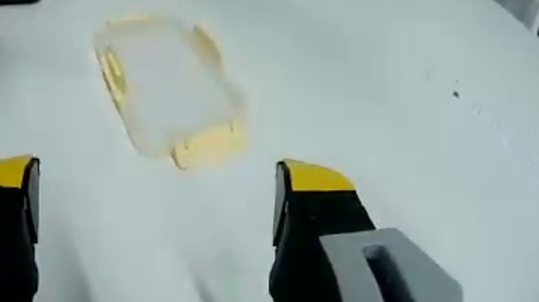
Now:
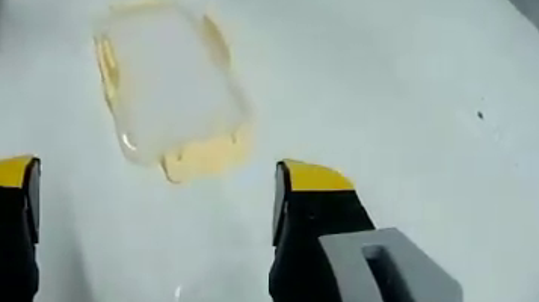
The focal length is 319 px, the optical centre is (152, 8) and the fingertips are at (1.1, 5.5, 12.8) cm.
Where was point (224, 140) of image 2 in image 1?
[223, 129]
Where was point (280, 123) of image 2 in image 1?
[271, 114]
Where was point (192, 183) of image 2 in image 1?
[199, 169]
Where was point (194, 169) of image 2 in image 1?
[199, 157]
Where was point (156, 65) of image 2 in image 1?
[155, 72]
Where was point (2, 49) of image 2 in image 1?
[3, 68]
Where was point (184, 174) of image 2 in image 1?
[191, 161]
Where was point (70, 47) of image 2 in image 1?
[70, 61]
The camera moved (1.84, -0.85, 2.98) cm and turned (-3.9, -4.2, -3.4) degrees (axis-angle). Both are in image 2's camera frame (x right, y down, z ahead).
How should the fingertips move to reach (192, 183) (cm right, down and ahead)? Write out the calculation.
Match in image 1: (199, 169)
Lens distortion: significant, but it mostly cancels in the depth
Without the rotation = (199, 169) rotated by (3.9, 4.2, 3.4) degrees = (212, 147)
Disparity in y = 147 − 183 = -36 px
Pixels from centre = 147 − 8 = 139 px
Depth = (focal length × move down − pixels from centre × move ahead) / disparity = (319 × (-0.85) − 139 × 2.98) / (-36) = (-271.15 − 414.22) / (-36) = -685.37 / (-36) = 19.0 cm
Right of the camera ≈ 2.7 cm
Down from the camera ≈ 11.7 cm
From the fingertips = (right, down, depth) − fingertips = (2.7, 11.7, 19.0) − (1.1, 5.5, 12.8) = (1.6, 6.2, 6.2) cm
If I closed now, would that point be between the fingertips? no
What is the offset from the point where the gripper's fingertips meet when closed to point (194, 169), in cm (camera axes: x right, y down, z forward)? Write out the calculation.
Match in image 1: (199, 157)
Lens distortion: significant, but it mostly cancels in the depth
Without the rotation = (199, 157) rotated by (3.9, 4.2, 3.4) degrees = (213, 136)
Disparity in y = 136 − 169 = -33 px
Pixels from centre = 136 − 8 = 128 px
Depth = (focal length × move down − pixels from centre × move ahead) / disparity = (319 × (-0.85) − 128 × 2.98) / (-33) = (-271.15 − 381.44) / (-33) = -652.59 / (-33) = 19.8 cm
Right of the camera ≈ 2.8 cm
Down from the camera ≈ 11.1 cm
From the fingertips = (right, down, depth) − fingertips = (2.8, 11.1, 19.8) − (1.1, 5.5, 12.8) = (1.7, 5.6, 7.0) cm
If I closed now, would that point be between the fingertips? no
